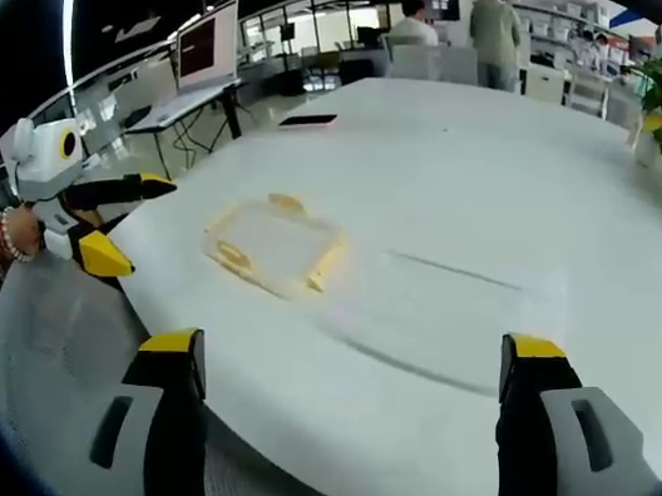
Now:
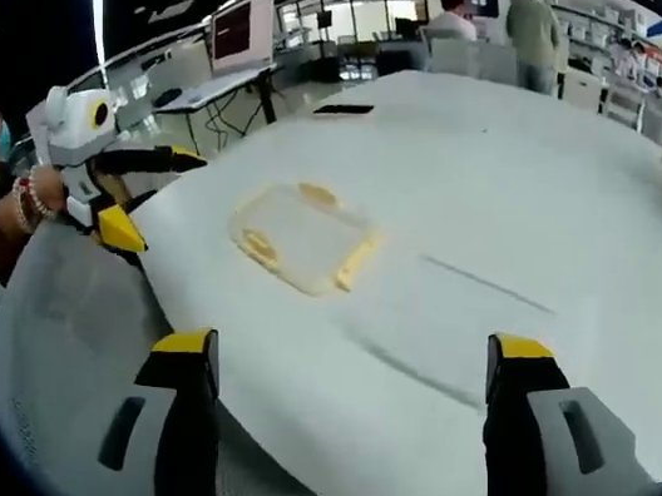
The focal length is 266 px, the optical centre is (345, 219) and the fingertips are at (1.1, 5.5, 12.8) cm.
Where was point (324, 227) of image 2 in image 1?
[293, 234]
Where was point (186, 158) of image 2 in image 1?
[156, 183]
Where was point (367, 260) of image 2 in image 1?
[338, 261]
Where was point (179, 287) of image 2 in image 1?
[160, 303]
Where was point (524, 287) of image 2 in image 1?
[499, 272]
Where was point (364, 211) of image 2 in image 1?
[332, 216]
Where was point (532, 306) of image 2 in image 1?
[508, 288]
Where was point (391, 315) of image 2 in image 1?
[366, 310]
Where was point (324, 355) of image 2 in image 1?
[303, 354]
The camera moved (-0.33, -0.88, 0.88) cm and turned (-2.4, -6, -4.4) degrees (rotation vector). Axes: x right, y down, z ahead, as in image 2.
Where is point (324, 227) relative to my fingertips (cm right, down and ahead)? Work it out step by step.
Match in image 1: (293, 234)
Lens distortion: small
Corrected for the turn = (293, 234) rotated by (2.4, 6, 4.4) degrees = (321, 220)
Shift in y = 220 − 227 = -7 px, too small to triangulate
Depth ≈ 31.4 cm
Right of the camera = (x − centre x) × depth / focal length = (324 − 345) × 31.4 / 266 = -2.5 cm
Down from the camera = (y − centre y) × depth / focal length = (227 − 219) × 31.4 / 266 = 0.9 cm
From the fingertips = (right, down, depth) − fingertips = (-2.5, 0.9, 31.4) − (1.1, 5.5, 12.8) = (-3.6, -4.6, 18.6) cm
Between the fingers? no
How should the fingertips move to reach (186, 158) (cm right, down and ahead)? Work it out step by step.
Match in image 1: (156, 183)
Lens distortion: too large to triangulate
Depth ≈ 26.2 cm
Right of the camera ≈ -18.4 cm
Down from the camera ≈ -7.0 cm
From the fingertips = (right, down, depth) − fingertips = (-18.4, -7.0, 26.2) − (1.1, 5.5, 12.8) = (-19.5, -12.5, 13.4) cm
Between the fingers? no
